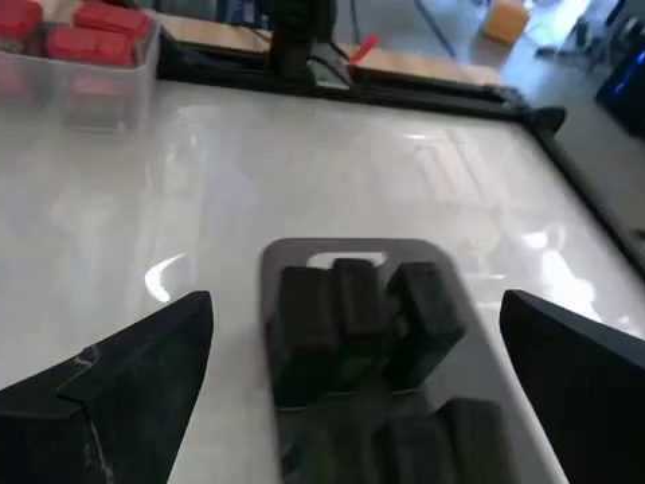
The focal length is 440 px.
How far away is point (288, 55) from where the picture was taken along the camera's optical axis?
54.2 centimetres

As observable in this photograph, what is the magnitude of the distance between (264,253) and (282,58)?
35.9 centimetres

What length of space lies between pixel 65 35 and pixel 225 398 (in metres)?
0.351

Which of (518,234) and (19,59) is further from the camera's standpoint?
(518,234)

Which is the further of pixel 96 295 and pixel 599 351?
pixel 96 295

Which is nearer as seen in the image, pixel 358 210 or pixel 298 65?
pixel 358 210

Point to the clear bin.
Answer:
(100, 93)

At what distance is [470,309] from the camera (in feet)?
0.914

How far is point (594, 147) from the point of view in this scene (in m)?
2.669

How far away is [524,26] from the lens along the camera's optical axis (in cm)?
336.9

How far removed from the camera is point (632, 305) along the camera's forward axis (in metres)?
0.447

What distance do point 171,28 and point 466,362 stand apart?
59.8 cm

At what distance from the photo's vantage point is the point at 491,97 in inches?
26.87

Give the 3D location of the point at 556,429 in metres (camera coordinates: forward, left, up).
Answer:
(0.088, -0.048, -0.038)

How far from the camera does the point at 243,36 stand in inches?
24.98

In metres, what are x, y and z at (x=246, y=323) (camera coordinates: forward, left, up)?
(0.335, 0.058, -0.062)

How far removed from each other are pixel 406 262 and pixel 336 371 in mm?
86

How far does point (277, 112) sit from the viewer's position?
541 millimetres
